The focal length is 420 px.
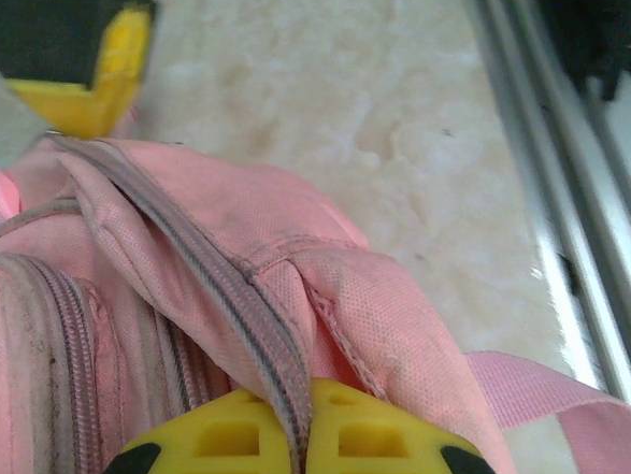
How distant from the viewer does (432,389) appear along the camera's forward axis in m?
0.083

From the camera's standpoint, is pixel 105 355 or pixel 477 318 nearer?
pixel 105 355

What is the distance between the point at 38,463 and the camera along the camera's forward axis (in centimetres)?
10.1

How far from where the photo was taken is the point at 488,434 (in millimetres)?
83

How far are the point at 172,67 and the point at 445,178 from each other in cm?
24.1

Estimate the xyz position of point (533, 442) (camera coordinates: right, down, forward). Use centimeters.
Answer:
(9.9, 9.3, 19.1)

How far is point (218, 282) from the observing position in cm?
8.9

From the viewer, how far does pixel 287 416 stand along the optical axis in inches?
2.78

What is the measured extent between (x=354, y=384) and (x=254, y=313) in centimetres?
2.8

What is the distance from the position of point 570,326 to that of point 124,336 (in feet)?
0.657

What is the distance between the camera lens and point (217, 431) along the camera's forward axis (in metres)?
0.070

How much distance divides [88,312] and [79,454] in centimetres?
3.8

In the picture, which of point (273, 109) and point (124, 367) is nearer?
point (124, 367)

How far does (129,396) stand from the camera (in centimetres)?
11.5

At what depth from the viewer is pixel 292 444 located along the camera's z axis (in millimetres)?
65

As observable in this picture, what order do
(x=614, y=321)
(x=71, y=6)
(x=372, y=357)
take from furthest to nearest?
(x=614, y=321), (x=71, y=6), (x=372, y=357)

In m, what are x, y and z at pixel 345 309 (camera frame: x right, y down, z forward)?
(0.006, 0.015, 0.090)

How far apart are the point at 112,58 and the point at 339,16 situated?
20.6cm

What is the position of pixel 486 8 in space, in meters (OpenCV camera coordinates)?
(0.117, -0.157, 0.296)

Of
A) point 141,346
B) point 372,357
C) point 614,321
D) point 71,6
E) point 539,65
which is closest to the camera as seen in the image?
point 372,357

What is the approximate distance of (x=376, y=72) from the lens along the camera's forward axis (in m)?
0.295

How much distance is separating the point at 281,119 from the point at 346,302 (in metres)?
0.230

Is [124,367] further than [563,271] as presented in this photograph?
No
